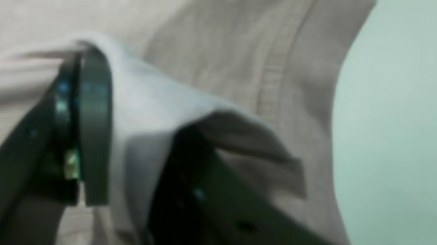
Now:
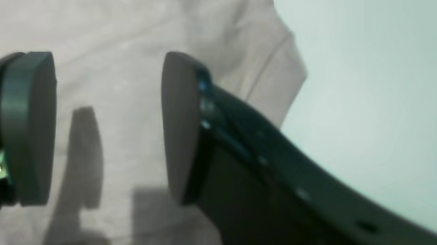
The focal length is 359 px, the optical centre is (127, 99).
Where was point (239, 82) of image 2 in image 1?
[286, 15]
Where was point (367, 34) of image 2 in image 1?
out of view
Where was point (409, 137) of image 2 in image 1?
out of view
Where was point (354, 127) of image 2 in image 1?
out of view
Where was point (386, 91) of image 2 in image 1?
out of view
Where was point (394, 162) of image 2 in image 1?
out of view
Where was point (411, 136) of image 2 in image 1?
out of view
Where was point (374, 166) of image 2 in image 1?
out of view
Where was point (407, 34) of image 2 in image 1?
out of view
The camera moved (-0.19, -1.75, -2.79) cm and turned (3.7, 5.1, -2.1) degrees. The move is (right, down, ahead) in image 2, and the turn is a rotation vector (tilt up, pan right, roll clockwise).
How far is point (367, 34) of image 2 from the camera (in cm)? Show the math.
Same point in image 1: out of view, so can't triangulate
Depth by eye ≈ 20.9 cm
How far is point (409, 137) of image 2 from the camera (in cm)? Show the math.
Same point in image 1: out of view, so can't triangulate
Depth by eye ≈ 19.7 cm
